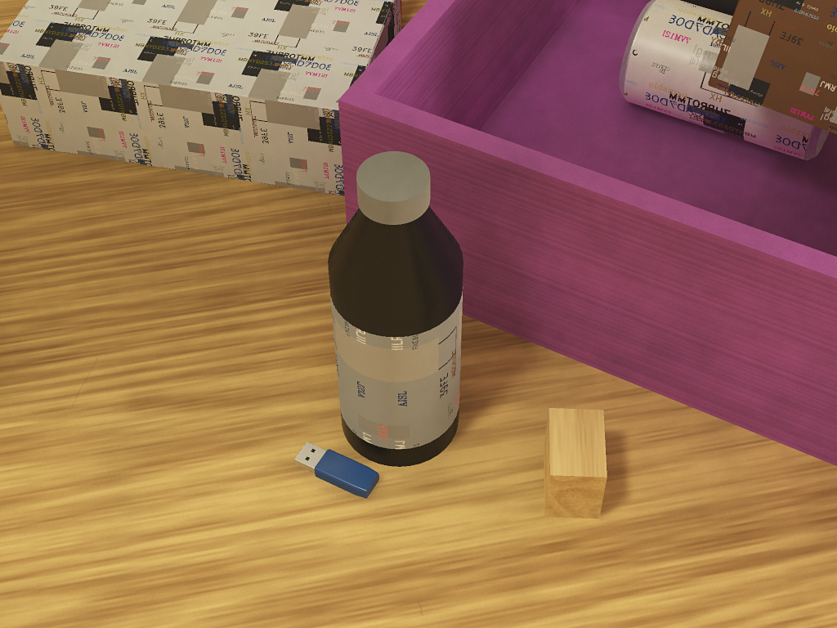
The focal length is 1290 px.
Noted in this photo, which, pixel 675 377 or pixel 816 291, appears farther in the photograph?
pixel 675 377

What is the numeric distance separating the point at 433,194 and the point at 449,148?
3.5 centimetres

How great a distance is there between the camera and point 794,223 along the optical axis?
0.731 m

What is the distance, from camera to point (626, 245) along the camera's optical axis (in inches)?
23.39

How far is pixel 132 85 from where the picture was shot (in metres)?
0.723

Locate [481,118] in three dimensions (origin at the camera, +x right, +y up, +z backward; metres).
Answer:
(0.038, 0.119, -0.779)

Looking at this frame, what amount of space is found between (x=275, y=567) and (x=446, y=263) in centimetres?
16.5

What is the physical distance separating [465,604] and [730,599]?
0.119 m

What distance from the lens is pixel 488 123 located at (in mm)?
789

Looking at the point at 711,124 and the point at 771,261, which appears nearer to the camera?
the point at 771,261

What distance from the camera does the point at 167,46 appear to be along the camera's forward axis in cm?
73.9

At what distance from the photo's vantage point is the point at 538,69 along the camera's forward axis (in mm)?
823

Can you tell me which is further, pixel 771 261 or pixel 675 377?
pixel 675 377

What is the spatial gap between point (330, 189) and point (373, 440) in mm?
191

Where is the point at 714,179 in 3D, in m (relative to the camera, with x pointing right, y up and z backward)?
(0.174, 0.079, -0.755)

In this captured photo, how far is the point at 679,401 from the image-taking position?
0.652 meters

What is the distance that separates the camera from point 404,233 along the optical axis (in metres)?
0.528

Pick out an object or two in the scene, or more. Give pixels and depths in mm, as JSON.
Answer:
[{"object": "block", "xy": [575, 463], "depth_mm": 586}, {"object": "plug", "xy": [337, 469], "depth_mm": 618}]
